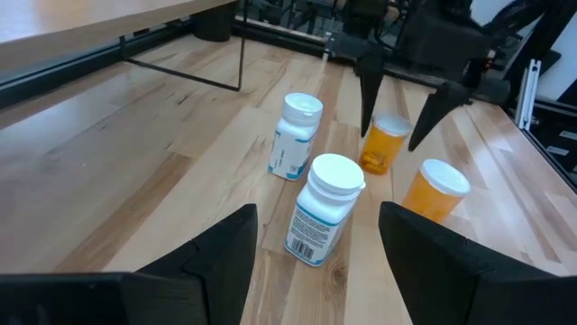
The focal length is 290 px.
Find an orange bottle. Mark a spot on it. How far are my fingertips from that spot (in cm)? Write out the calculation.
Where the fingertips would meet: at (318, 216), depth ≈ 11.0 cm
Orange bottle: at (387, 143), depth ≈ 34.6 cm
Ahead = object depth - fingertip depth = 34.6 - 11.0 = 23.6 cm
Right of the fingertips ≈ 10.4 cm
Down from the fingertips ≈ -4.5 cm
Straight-line distance = √(ahead² + right² + down²) = √(23.6² + 10.4² + (-4.5)²) = 26.2 cm
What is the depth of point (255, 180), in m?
0.312
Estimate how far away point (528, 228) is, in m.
0.333
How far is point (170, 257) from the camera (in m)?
0.065
